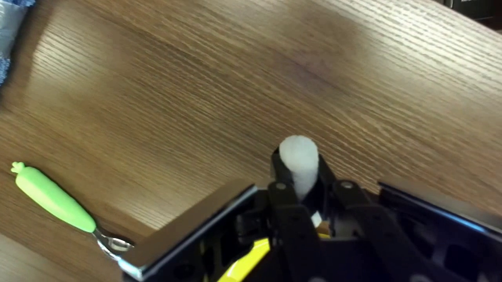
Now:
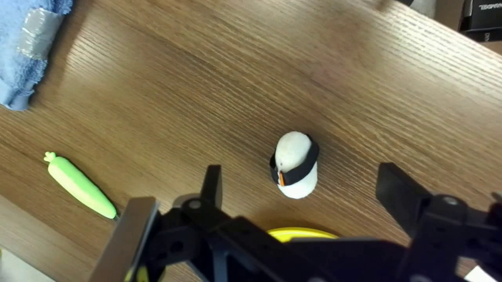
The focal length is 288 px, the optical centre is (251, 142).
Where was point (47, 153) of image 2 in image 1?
[14, 164]
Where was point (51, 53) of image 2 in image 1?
[15, 50]
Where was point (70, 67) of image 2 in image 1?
[37, 67]
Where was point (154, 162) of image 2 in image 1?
[137, 168]
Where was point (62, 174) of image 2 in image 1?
[32, 186]
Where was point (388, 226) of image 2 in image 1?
hidden
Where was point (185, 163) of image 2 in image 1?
[171, 167]
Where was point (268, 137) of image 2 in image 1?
[262, 135]
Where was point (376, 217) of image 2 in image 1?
hidden
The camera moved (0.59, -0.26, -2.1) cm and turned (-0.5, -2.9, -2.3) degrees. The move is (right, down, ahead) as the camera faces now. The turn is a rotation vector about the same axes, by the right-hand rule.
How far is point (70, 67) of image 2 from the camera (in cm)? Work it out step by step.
Same point in image 1: (37, 67)
Lens distortion: small
Corrected for the turn = (37, 67) rotated by (0.5, 2.9, 2.3) degrees = (61, 59)
Shift in x = 61 − 70 = -9 px, too small to triangulate
Depth by eye ≈ 27.7 cm
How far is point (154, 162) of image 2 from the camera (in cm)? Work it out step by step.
Same point in image 1: (137, 168)
Lens distortion: small
Corrected for the turn = (137, 168) rotated by (0.5, 2.9, 2.3) degrees = (153, 161)
Shift in x = 153 − 154 = -1 px, too small to triangulate
Depth by eye ≈ 28.6 cm
